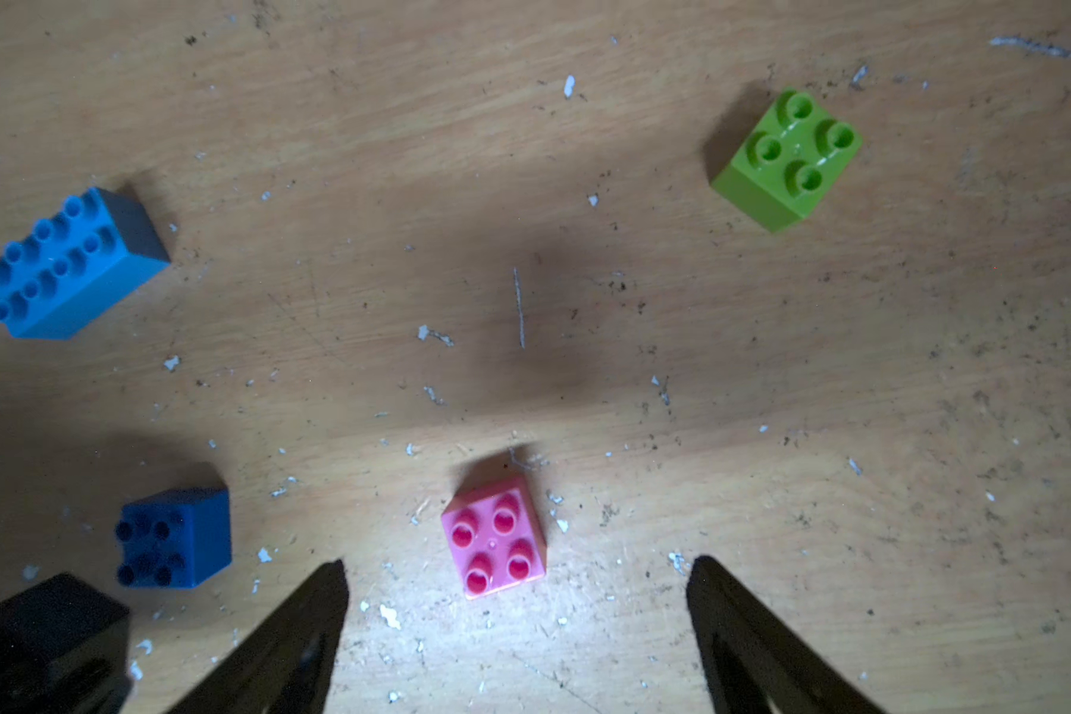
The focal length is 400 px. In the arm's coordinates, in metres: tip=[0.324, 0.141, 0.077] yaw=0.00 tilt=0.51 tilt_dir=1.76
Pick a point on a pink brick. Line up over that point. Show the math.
Pink brick: pixel (489, 519)
Spot straight below the gripper: (521, 509)
Offset right in the picture ~ -0.011 m
Offset up in the picture ~ -0.003 m
Picture right, in the arm's axes = (cos(yaw), sin(yaw)) = (cos(0.00), sin(0.00)) = (1.000, 0.000)
Picture up, in the arm's axes = (-sin(yaw), cos(yaw)) = (0.000, 1.000)
Move = offset right * picture right + offset up * picture up = -0.011 * (1.000, 0.000) + (-0.003) * (0.000, 1.000) = (-0.011, -0.003) m
New position = tip + move = (0.324, 0.141) + (-0.011, -0.003) = (0.313, 0.138) m
Distance to move = sqrt((-0.011)**2 + (-0.003)**2) = 0.011 m
Lined up before moving (within 0.02 m)? 0.011 < 0.02, so yes
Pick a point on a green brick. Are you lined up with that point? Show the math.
Green brick: pixel (787, 165)
Spot straight below the gripper: (521, 509)
Offset right in the picture ~ 0.091 m
Offset up in the picture ~ 0.114 m
Picture right, in the arm's axes = (cos(yaw), sin(yaw)) = (cos(0.00), sin(0.00)) = (1.000, 0.000)
Picture up, in the arm's axes = (-sin(yaw), cos(yaw)) = (0.000, 1.000)
Move = offset right * picture right + offset up * picture up = 0.091 * (1.000, 0.000) + 0.114 * (0.000, 1.000) = (0.091, 0.114) m
New position = tip + move = (0.324, 0.141) + (0.091, 0.114) = (0.415, 0.255) m
Distance to move = sqrt(0.091**2 + 0.114**2) = 0.146 m
Lined up (within 0.02 m)? 0.146 >= 0.02, so no
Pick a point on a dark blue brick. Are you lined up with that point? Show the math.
Dark blue brick: pixel (172, 531)
Spot straight below the gripper: (521, 509)
Offset right in the picture ~ -0.138 m
Offset up in the picture ~ -0.014 m
Picture right, in the arm's axes = (cos(yaw), sin(yaw)) = (cos(0.00), sin(0.00)) = (1.000, 0.000)
Picture up, in the arm's axes = (-sin(yaw), cos(yaw)) = (0.000, 1.000)
Move = offset right * picture right + offset up * picture up = -0.138 * (1.000, 0.000) + (-0.014) * (0.000, 1.000) = (-0.138, -0.014) m
New position = tip + move = (0.324, 0.141) + (-0.138, -0.014) = (0.186, 0.127) m
Distance to move = sqrt((-0.138)**2 + (-0.014)**2) = 0.139 m
Lined up (within 0.02 m)? 0.139 >= 0.02, so no
